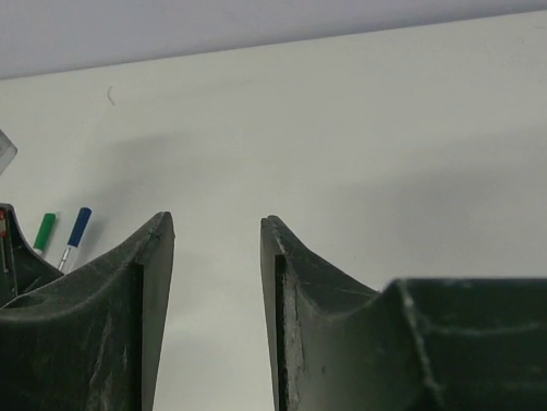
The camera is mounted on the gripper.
Which way must the camera pan, left or right, for the green-capped pen located at (49, 218) to leave the frame without ever passing the middle?
Right.
Would a small rightward step of the gripper, as seen by the wrist camera, shrink its side-to-side gap to the green-capped pen located at (49, 218)?
No.
